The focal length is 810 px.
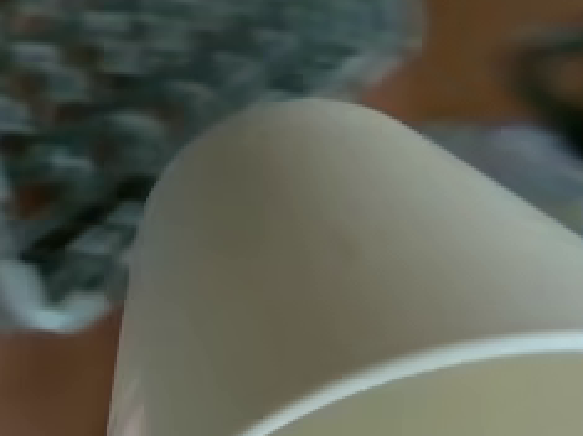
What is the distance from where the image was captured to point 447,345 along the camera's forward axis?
2.84 inches

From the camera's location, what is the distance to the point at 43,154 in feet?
1.444

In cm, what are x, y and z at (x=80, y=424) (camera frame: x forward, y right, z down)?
(48.1, -12.8, 12.7)

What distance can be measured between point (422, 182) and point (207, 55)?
0.473m

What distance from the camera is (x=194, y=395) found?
0.076m

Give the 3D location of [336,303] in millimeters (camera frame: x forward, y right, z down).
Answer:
(81, 4, 8)

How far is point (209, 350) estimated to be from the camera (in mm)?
81

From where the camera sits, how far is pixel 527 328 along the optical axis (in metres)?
0.074

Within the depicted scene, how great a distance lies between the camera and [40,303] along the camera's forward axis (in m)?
0.320

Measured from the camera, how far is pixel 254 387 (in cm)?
7.2

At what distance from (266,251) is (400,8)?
637mm

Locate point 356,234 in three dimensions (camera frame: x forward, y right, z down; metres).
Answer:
(0.094, 0.007, 0.002)

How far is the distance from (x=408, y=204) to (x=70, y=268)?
29.6 cm

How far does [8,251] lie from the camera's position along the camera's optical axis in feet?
1.013

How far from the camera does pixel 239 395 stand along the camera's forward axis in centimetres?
7.3

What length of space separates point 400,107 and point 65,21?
560mm

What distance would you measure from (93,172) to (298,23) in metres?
0.267
